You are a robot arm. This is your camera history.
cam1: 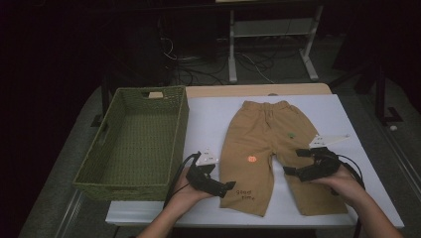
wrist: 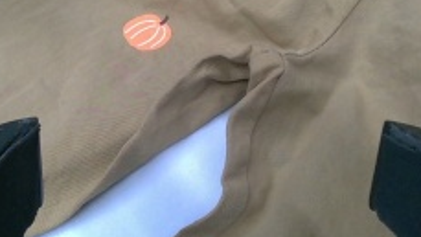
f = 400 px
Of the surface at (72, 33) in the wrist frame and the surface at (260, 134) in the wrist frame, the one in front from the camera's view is the surface at (260, 134) in the wrist frame.
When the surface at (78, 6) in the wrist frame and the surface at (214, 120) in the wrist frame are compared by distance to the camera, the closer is the surface at (214, 120) in the wrist frame.
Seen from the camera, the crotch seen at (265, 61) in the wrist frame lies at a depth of 0.17 metres.
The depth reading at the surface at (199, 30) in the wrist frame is 0.21 metres.
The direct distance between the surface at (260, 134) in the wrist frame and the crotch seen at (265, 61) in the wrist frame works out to 0.03 metres.
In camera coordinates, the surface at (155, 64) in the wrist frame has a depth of 0.20 metres.
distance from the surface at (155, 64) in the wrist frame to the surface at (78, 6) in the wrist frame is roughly 0.07 metres
